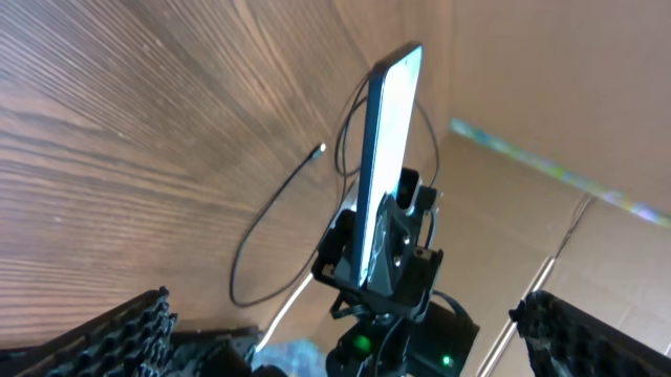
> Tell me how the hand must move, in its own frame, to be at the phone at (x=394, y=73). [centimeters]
3 cm right, 5 cm up and 10 cm forward
